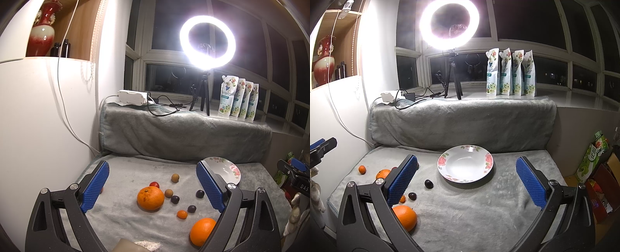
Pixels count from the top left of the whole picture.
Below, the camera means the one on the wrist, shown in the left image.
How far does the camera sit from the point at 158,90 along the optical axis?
1.198m

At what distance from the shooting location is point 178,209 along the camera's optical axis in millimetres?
273

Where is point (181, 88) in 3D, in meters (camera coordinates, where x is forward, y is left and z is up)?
(1.161, -0.295, 0.422)

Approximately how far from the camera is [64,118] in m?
0.277

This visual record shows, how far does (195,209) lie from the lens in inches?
10.17

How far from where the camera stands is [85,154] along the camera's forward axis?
0.402m

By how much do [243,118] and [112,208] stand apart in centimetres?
74.3

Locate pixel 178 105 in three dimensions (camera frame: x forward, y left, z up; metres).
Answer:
(0.595, -0.133, 0.120)

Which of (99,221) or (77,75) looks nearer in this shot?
(99,221)

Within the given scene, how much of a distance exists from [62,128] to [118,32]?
0.550m

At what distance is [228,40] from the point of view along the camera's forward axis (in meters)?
0.344

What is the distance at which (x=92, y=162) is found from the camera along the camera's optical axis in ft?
1.404

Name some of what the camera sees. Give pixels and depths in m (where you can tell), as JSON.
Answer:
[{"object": "white wall", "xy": [44, 120]}, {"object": "grey blanket", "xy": [123, 217], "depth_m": 0.237}, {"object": "small mandarin", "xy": [182, 214], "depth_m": 0.241}, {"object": "red cherry tomato", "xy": [154, 184]}, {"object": "large tangerine", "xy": [150, 198], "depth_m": 0.264}]

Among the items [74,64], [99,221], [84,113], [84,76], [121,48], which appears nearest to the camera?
[99,221]

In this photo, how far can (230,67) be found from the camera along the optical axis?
934 mm

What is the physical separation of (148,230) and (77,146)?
339mm

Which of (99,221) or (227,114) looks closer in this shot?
(99,221)

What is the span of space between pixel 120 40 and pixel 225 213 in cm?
74.7
